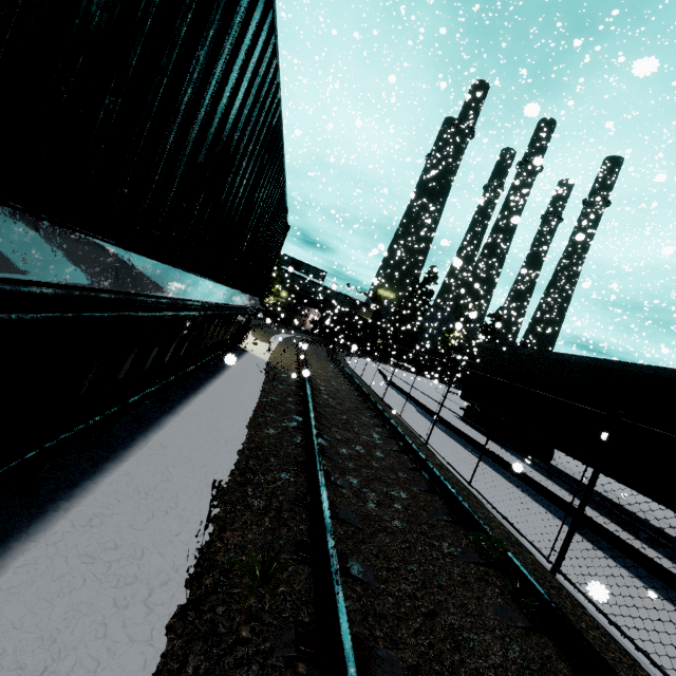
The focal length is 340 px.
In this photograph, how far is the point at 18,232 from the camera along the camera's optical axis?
1209 mm

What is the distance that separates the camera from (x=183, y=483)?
115 inches

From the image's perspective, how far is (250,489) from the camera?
329 cm

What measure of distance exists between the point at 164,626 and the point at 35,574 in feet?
2.26

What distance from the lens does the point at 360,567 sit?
8.88ft

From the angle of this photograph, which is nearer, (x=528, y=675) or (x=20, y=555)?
(x=20, y=555)

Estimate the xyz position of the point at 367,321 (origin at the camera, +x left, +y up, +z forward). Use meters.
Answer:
(-3.78, 2.13, 43.97)

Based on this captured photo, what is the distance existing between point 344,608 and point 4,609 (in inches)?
64.1

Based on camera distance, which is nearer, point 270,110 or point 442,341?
point 270,110

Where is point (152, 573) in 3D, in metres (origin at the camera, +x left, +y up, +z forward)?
(1.10, -1.40, 2.01)

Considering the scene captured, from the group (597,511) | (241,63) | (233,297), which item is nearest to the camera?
(241,63)

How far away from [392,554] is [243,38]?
4.46 meters

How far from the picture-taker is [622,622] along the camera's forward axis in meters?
4.48

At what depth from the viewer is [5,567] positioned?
164 cm

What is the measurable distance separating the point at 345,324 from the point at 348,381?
2820cm

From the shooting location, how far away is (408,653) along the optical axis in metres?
2.13

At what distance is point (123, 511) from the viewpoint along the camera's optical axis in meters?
2.32

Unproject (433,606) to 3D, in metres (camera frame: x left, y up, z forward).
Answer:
(-0.75, -2.10, 2.64)

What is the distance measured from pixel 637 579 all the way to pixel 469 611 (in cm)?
597

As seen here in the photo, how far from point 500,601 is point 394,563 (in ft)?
3.37

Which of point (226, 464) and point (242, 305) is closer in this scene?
point (226, 464)

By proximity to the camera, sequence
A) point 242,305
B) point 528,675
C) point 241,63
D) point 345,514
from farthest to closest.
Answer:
1. point 242,305
2. point 345,514
3. point 241,63
4. point 528,675

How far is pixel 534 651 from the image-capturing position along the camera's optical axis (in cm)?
259
